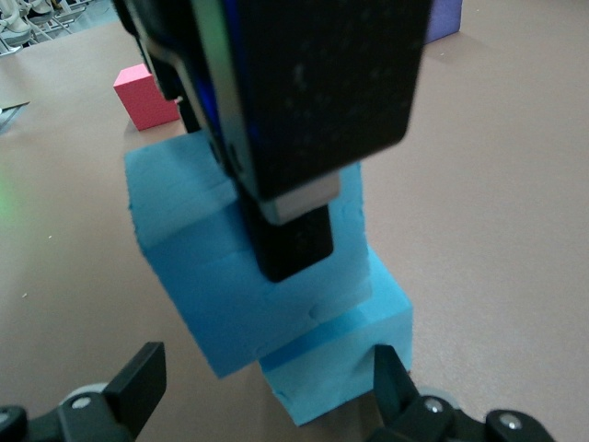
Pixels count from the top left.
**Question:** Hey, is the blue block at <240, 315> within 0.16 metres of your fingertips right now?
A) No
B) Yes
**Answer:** B

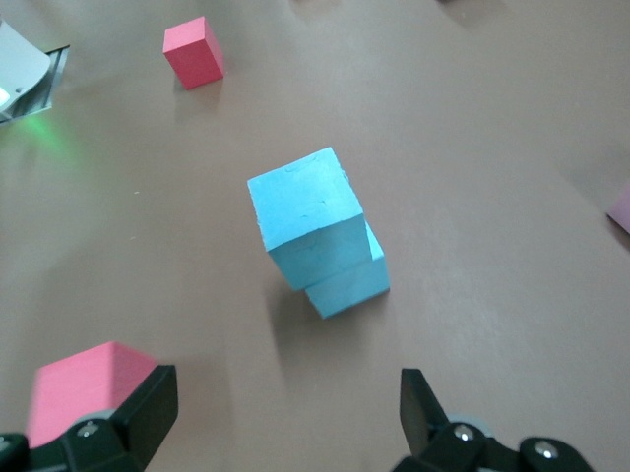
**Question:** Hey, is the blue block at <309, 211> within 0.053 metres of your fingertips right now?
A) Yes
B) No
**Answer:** B

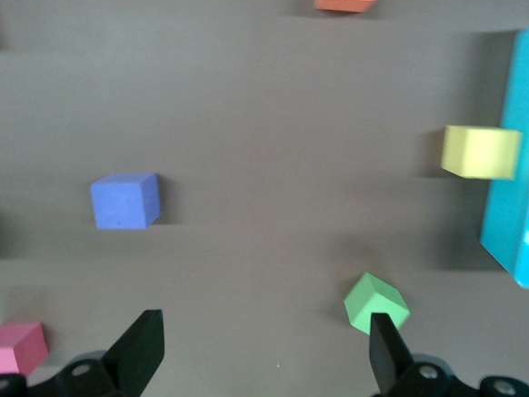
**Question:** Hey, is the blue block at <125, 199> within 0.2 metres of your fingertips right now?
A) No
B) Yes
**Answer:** A

